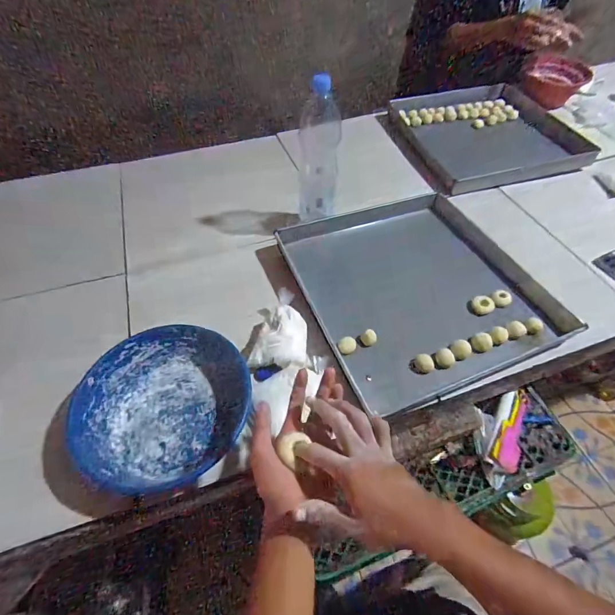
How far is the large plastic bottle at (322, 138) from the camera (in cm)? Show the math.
Edge pixels: (320, 72), (319, 218)
Physical size ≈ 30.2 cm
Apparent size = √((320 − 319)² + (218 − 72)²) = 146 px
Focal length ≈ 360 px
Depth = focal length × physical size / apparent size = 360 × 30.2 / 146 = 74.5 cm
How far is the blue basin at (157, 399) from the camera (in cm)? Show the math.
Edge pixels: (66, 408), (250, 406)
Physical size ≈ 29.5 cm
Apparent size = √((250 − 66)² + (408 − 406)²) = 184 px
Depth = focal length × physical size / apparent size = 360 × 29.5 / 184 = 57.7 cm
